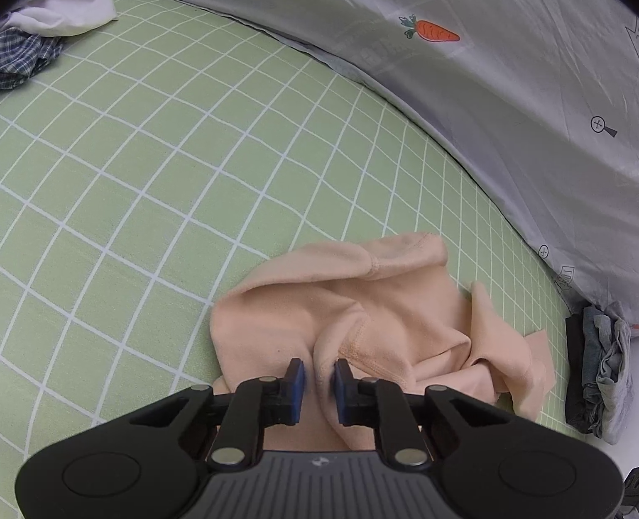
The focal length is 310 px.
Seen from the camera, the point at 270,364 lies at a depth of 158 millimetres.
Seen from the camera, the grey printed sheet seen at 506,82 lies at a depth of 293 millimetres.
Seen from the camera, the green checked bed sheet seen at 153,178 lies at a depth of 189 millimetres.
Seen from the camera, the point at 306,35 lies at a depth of 313 millimetres.
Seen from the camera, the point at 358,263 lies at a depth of 184 millimetres.
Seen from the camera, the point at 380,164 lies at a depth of 317 millimetres.
